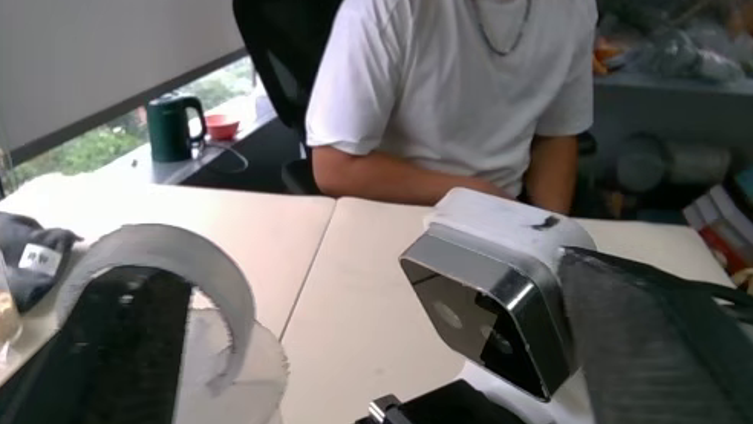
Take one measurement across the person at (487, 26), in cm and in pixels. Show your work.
True span ~ 41.9 cm
Edges: (335, 18), (595, 33)
Span in pixels = sqrt((595 - 335)**2 + (33 - 18)**2) = 260 px
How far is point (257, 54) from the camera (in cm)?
114.3
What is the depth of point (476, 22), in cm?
87.8
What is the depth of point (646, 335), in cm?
7.7
